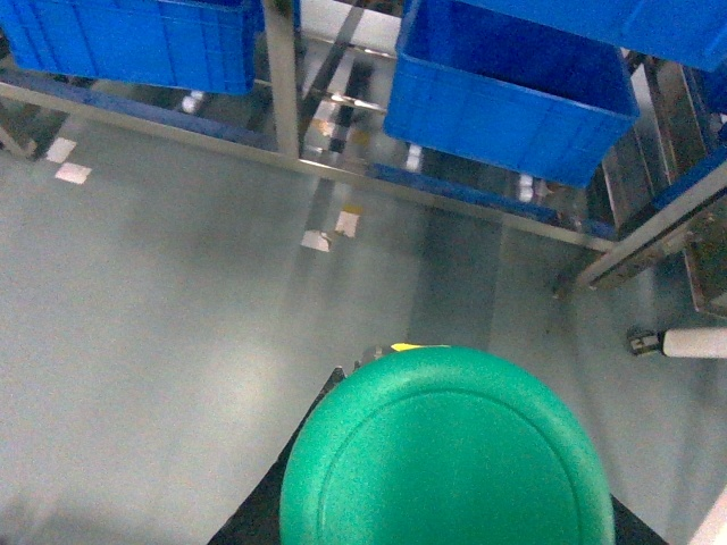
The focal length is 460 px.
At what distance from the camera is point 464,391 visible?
0.209 feet

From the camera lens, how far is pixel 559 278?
108.7cm

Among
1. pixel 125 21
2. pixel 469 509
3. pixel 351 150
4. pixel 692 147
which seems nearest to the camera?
pixel 469 509

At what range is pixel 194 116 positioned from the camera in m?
0.848

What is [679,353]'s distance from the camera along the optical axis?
93.7 cm

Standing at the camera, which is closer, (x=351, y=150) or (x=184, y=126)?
(x=184, y=126)

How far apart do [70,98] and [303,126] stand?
1.408ft

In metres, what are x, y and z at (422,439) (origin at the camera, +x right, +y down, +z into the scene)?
(0.007, 0.022, 0.063)

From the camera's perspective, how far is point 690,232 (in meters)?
0.833

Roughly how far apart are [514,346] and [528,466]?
1.011m

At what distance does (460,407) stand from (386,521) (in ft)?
0.060

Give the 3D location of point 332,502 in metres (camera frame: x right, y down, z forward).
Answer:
(-0.005, 0.030, 0.062)

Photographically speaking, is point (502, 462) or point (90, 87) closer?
point (502, 462)

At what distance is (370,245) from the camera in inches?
42.77

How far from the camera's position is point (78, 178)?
3.488 feet

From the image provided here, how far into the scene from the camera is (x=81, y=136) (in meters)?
1.116

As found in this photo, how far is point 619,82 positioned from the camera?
0.849 meters

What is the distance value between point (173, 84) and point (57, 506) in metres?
0.786

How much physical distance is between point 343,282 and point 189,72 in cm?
51.4

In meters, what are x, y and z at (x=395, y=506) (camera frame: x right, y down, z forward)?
(0.004, 0.031, 0.062)

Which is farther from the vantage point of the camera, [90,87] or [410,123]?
[90,87]

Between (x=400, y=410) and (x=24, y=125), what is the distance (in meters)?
1.382

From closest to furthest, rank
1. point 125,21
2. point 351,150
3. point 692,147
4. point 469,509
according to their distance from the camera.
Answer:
point 469,509 < point 125,21 < point 692,147 < point 351,150
